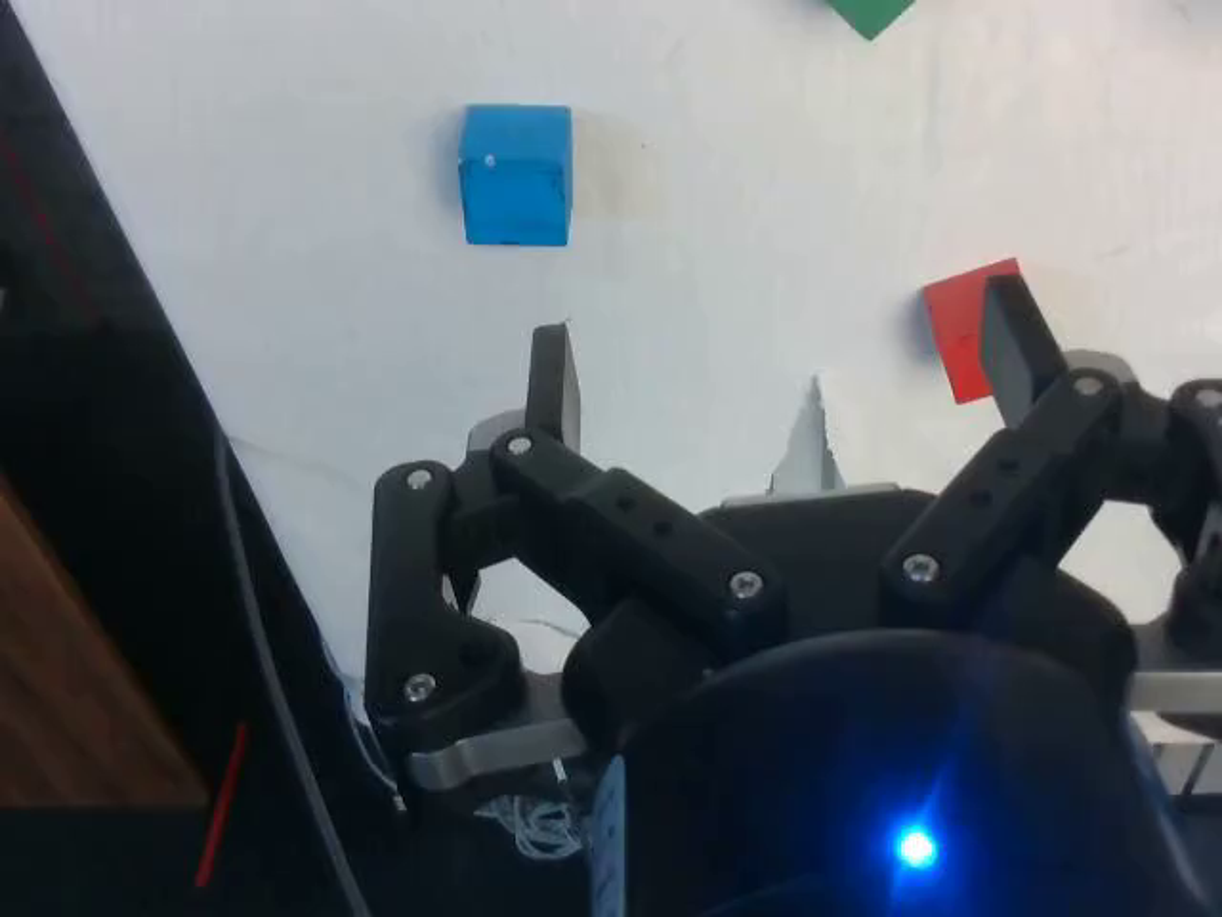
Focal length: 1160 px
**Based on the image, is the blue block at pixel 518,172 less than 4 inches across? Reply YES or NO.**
YES.

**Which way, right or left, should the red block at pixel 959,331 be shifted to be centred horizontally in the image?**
Left.

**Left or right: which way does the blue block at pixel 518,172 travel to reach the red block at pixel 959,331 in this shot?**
Right.

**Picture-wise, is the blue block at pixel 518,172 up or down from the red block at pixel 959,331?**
Up.

